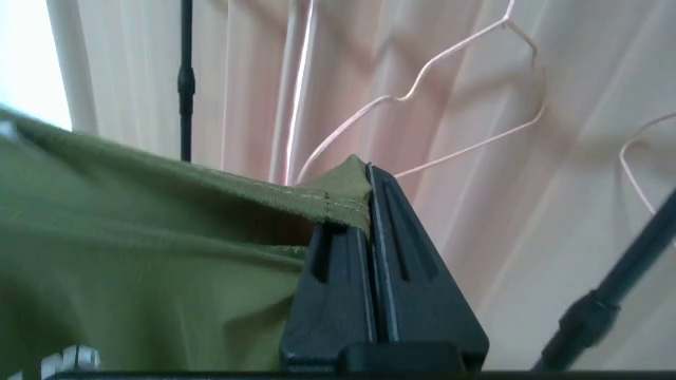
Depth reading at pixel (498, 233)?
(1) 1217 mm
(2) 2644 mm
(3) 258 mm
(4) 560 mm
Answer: (4)
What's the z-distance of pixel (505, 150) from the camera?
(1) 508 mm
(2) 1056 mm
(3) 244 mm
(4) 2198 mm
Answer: (1)
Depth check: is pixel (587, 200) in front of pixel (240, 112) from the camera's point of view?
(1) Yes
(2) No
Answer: (1)
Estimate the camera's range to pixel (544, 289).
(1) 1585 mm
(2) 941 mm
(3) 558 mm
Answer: (3)
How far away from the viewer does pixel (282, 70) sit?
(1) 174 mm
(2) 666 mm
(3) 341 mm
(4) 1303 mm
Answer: (2)
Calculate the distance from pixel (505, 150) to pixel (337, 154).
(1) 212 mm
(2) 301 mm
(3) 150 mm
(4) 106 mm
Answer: (2)
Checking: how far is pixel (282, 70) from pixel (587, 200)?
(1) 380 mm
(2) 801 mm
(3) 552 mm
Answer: (3)
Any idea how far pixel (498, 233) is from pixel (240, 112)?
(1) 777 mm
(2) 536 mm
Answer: (2)
